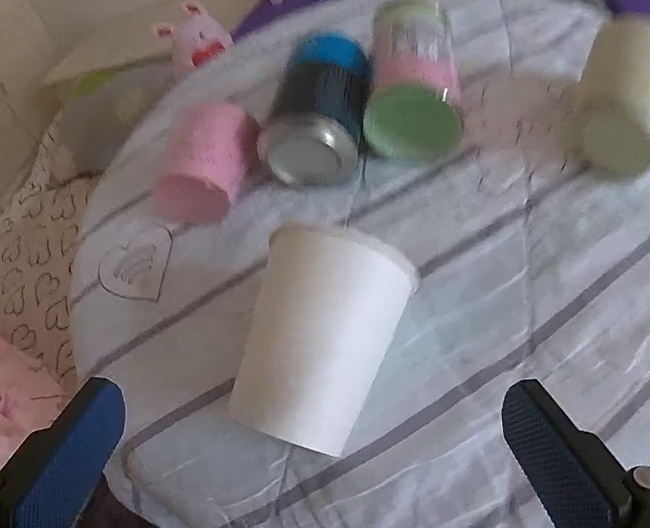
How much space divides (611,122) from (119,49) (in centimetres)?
145.6

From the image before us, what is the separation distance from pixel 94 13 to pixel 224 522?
190.7 centimetres

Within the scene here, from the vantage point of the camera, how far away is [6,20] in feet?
4.396

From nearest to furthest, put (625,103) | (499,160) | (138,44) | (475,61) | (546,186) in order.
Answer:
(625,103)
(546,186)
(499,160)
(475,61)
(138,44)

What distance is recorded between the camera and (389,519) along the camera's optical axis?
175 mm

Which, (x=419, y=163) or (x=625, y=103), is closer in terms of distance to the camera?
(x=625, y=103)

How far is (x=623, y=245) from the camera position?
0.217m

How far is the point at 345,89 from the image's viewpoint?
279mm

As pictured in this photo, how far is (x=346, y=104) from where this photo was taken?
27.3 centimetres

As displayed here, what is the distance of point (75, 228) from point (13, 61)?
1.084 m

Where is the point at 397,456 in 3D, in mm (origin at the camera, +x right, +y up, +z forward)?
(33, -87, 190)

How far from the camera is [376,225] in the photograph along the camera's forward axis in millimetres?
270

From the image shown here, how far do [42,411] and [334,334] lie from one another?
0.606m

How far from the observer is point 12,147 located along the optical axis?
5.061ft

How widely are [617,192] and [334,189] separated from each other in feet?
0.609

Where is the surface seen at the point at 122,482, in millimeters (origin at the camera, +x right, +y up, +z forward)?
(-158, -173, 301)

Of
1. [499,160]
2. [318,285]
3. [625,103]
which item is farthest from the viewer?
[499,160]

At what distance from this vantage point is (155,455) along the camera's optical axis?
0.220m

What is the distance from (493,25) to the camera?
1.229 ft

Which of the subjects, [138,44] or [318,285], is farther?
[138,44]

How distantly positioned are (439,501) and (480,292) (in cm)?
10.8

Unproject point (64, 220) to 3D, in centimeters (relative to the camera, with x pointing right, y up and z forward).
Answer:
(-70.6, 11.6, 108.0)
